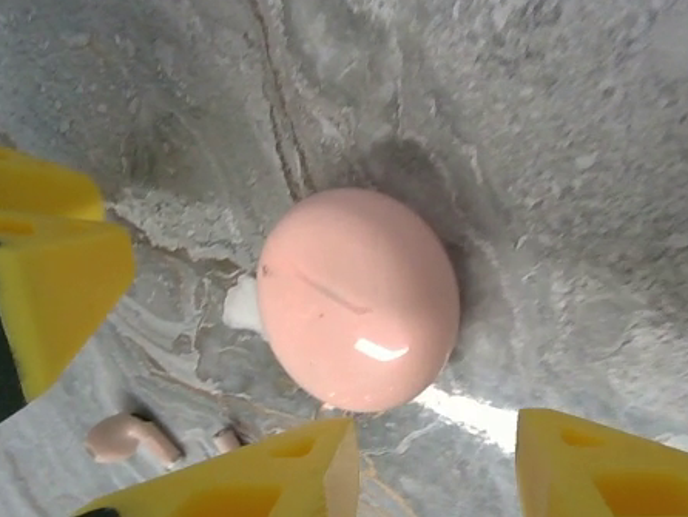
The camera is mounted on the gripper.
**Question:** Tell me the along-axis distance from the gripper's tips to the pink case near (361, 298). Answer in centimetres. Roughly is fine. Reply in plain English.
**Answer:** In the pointing direction, the distance still to close between the jaws and the pink case near (361, 298) is 3 centimetres.

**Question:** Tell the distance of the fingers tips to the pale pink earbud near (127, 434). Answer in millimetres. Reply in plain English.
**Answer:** From the fingertips, the distance to the pale pink earbud near (127, 434) comes to 146 millimetres.

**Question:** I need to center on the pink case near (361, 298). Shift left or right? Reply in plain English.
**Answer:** In the photo, the pink case near (361, 298) is found to the left of the gripper.

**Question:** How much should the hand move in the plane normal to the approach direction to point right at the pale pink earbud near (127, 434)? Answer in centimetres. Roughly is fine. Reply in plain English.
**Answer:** The in-plane displacement from the gripper axis to the pale pink earbud near (127, 434) amounts to 10 centimetres left and 8 centimetres down.

